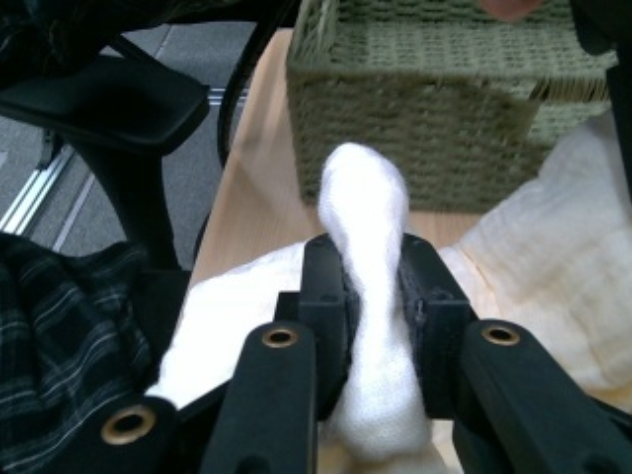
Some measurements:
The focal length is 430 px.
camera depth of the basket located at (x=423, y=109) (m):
0.258
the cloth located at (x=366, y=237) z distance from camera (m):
0.092
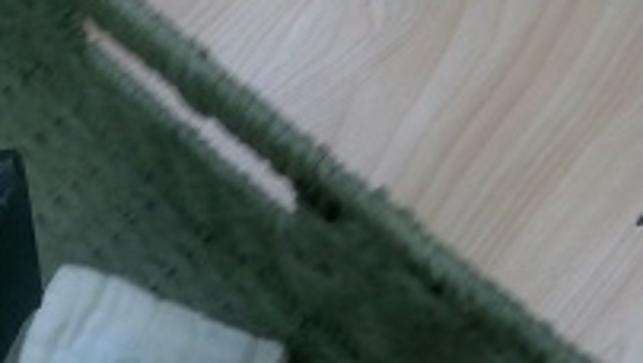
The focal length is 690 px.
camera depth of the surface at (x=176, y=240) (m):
0.243
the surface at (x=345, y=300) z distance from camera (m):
0.184
